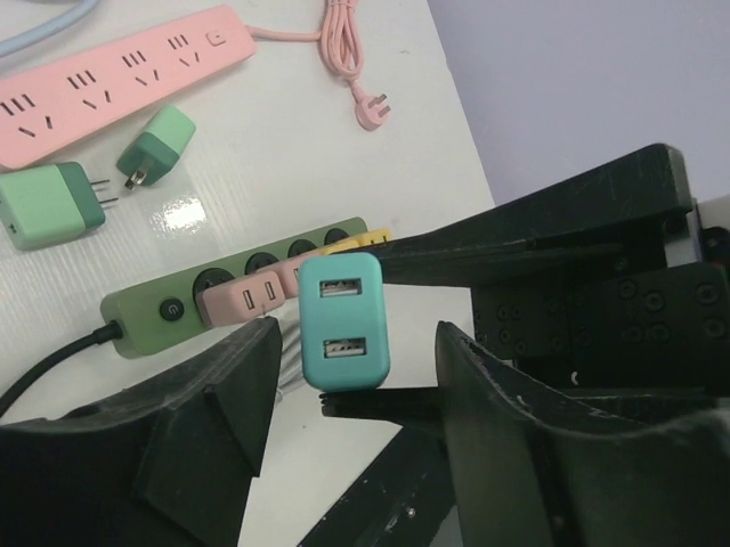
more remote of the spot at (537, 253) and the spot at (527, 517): spot at (537, 253)
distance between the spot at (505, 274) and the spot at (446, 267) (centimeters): 3.1
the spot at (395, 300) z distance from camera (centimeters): 51.1
